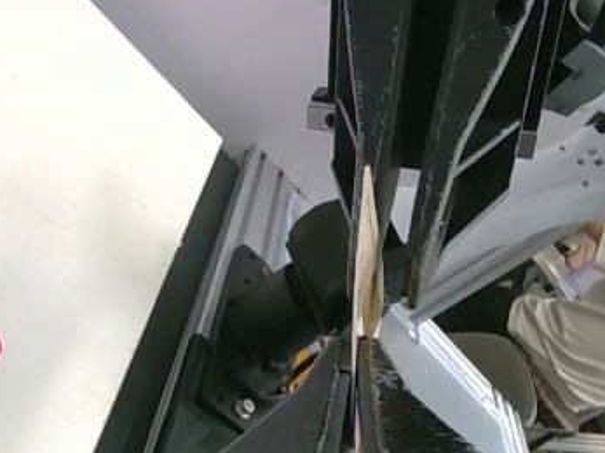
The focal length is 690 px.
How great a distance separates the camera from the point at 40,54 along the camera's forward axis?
1.818ft

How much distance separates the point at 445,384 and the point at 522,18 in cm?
72.6

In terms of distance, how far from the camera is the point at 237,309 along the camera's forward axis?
52.1cm

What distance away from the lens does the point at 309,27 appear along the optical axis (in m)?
0.732

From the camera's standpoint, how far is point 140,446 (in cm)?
39.8

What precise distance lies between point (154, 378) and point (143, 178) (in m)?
0.189

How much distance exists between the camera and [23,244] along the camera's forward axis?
41.6 cm

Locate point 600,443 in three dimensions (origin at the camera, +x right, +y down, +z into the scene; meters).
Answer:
(1.358, 0.989, 2.954)

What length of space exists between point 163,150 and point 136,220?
0.115m

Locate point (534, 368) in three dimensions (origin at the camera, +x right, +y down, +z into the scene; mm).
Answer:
(681, 417, 1940)

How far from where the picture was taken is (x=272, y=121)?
0.785m

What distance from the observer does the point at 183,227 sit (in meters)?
0.574

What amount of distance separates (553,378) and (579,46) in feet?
5.847

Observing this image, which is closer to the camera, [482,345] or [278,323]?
[278,323]

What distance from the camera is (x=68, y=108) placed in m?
0.540

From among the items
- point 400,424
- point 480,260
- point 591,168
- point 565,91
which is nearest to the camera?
point 400,424

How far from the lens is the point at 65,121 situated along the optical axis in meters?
0.527

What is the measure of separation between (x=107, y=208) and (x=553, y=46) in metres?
0.362

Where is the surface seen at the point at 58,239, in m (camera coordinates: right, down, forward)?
(-0.153, 0.009, 0.444)

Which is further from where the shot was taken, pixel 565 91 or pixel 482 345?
pixel 482 345

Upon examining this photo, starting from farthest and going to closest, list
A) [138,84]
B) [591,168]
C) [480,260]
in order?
[138,84]
[480,260]
[591,168]

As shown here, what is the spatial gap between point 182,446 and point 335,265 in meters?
0.152

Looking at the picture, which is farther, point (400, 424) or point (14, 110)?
point (14, 110)
